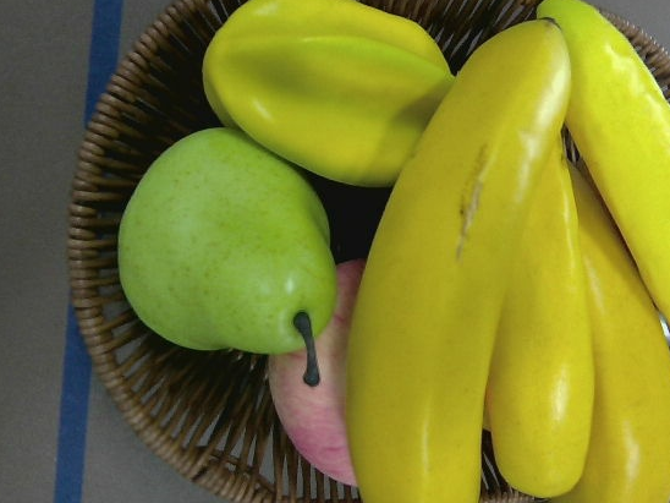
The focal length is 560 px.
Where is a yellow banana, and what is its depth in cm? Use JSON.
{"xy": [440, 261], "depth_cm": 15.8}
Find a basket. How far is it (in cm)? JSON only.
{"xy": [198, 405], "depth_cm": 21.9}
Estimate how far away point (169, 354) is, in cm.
21.7
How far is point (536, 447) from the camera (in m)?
0.190
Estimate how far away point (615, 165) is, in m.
0.210
